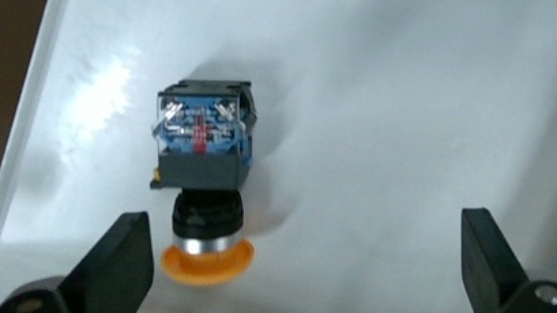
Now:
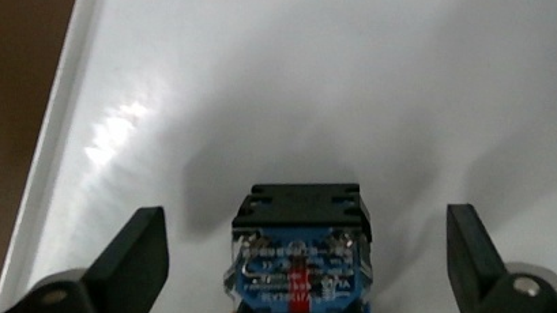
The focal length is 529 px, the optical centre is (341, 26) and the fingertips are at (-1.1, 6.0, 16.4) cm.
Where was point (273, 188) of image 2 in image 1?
[191, 79]
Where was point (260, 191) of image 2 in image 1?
[185, 82]
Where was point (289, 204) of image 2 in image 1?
[199, 87]
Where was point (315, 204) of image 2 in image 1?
[215, 87]
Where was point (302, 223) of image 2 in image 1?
[201, 94]
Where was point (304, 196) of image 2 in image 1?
[211, 84]
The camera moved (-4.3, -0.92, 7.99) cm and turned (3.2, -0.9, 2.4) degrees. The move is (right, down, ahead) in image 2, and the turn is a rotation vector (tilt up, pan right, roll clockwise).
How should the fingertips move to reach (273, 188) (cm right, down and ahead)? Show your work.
In image 1: (191, 79)
Lens distortion: small
Corrected for the turn = (191, 79) rotated by (-3.2, 0.9, -2.4) degrees = (202, 115)
Disparity in y = 115 - 188 = -73 px
Pixels from centre = 115 - 26 = 89 px
Depth = (focal length * move down - pixels from centre * move ahead) / disparity = (529 * (-0.92) - 89 * 7.99) / (-73) = (-486.68 - 711.11) / (-73) = -1197.79 / (-73) = 16.4 cm
Right of the camera = (x - centre x) * depth / focal length = (273 - 341) * 16.4 / 529 = -2.1 cm
Down from the camera = (y - centre y) * depth / focal length = (188 - 26) * 16.4 / 529 = 5.0 cm
Offset = (right, down, depth) - fingertips = (-2.1, 5.0, 16.4) - (-1.1, 6.0, 16.4) = (-1.0, -1.0, 0.0) cm
Between the fingers? yes
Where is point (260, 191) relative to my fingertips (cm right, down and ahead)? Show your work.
In image 1: (185, 82)
Lens distortion: small
Corrected for the turn = (185, 82) rotated by (-3.2, 0.9, -2.4) degrees = (196, 118)
Disparity in y = 118 - 191 = -73 px
Pixels from centre = 118 - 26 = 92 px
Depth = (focal length * move down - pixels from centre * move ahead) / disparity = (529 * (-0.92) - 92 * 7.99) / (-73) = (-486.68 - 735.08) / (-73) = -1221.76 / (-73) = 16.7 cm
Right of the camera = (x - centre x) * depth / focal length = (260 - 341) * 16.7 / 529 = -2.6 cm
Down from the camera = (y - centre y) * depth / focal length = (191 - 26) * 16.7 / 529 = 5.2 cm
Offset = (right, down, depth) - fingertips = (-2.6, 5.2, 16.7) - (-1.1, 6.0, 16.4) = (-1.5, -0.8, 0.3) cm
Between the fingers? yes
